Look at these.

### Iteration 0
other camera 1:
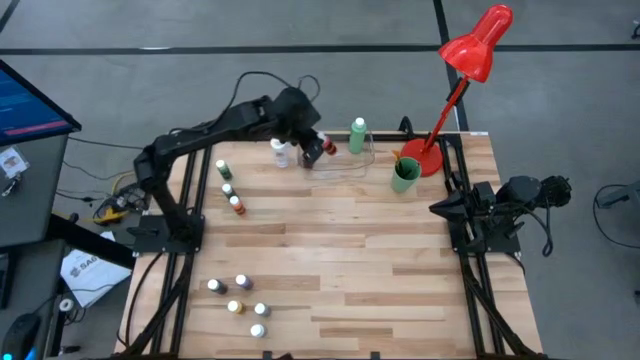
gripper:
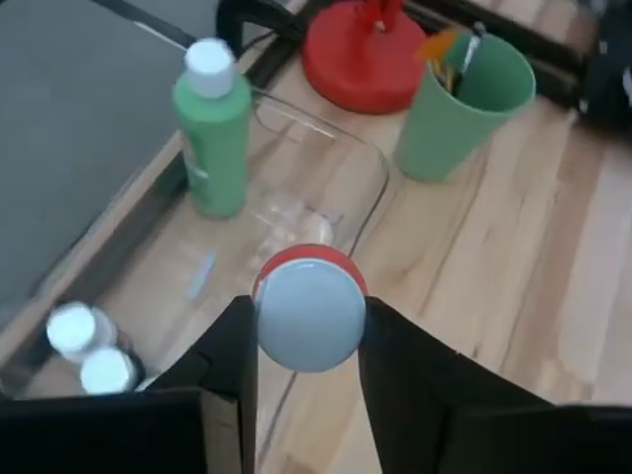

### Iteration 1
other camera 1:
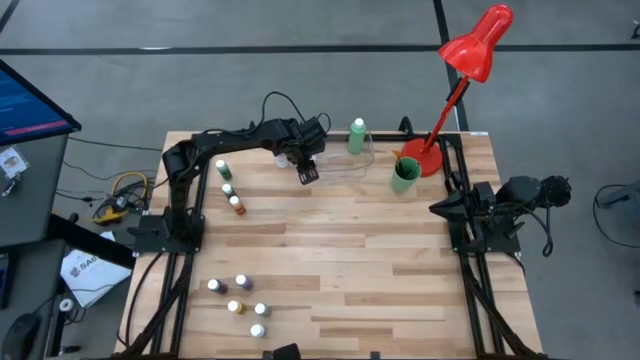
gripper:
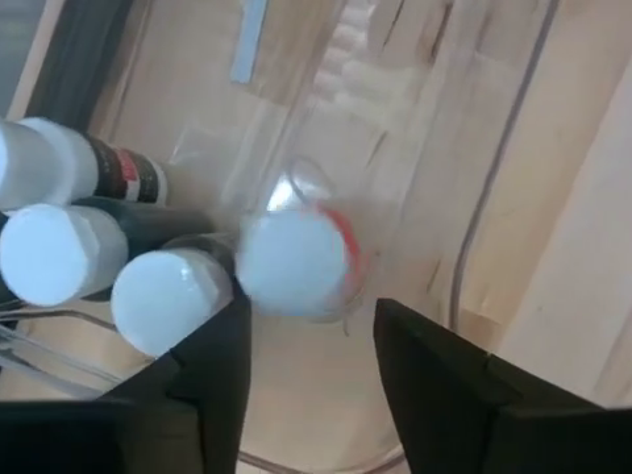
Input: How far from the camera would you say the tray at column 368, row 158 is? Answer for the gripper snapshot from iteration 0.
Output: 443 mm.
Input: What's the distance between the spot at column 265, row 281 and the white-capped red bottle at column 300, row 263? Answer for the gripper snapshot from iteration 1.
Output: 9 mm.
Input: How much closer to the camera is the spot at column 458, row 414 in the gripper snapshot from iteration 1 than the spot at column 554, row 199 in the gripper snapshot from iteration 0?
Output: 391 mm.
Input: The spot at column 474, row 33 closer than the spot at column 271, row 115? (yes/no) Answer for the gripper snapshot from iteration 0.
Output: Yes.
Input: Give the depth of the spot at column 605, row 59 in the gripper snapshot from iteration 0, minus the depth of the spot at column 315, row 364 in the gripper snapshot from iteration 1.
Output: 308 mm.
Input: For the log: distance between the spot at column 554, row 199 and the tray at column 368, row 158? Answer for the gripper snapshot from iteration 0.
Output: 200 mm.
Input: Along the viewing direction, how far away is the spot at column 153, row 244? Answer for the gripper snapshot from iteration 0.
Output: 367 mm.
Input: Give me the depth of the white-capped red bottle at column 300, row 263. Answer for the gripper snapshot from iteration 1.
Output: 99 mm.
